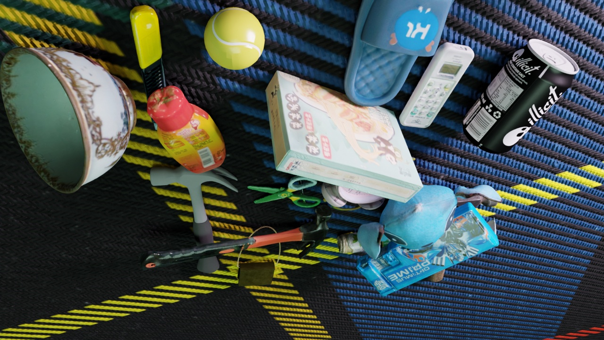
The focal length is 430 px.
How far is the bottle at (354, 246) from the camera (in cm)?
85.7
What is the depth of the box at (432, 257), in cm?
82.4
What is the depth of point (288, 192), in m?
0.704
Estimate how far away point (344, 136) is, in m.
0.534
